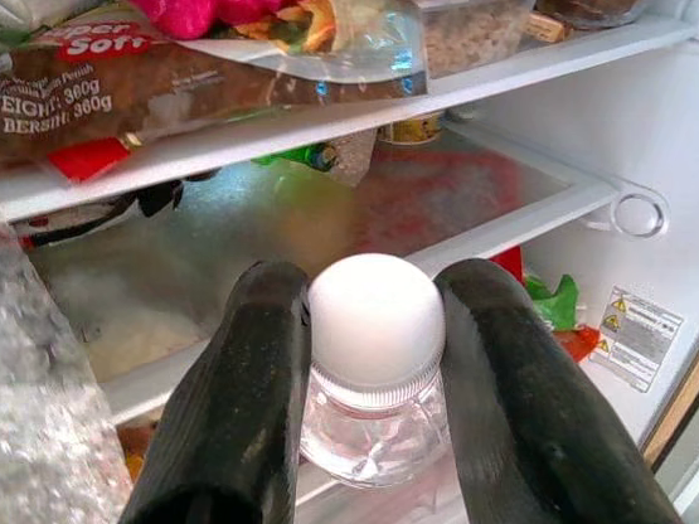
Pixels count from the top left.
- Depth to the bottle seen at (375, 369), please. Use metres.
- approximately 0.090 metres
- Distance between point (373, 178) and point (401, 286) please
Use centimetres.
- approximately 47.7 centimetres
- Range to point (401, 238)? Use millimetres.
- approximately 469 millimetres
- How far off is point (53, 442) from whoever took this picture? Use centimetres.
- approximately 18.3 centimetres
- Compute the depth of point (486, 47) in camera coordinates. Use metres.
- approximately 0.314 metres
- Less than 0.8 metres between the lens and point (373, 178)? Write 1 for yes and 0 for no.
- 1
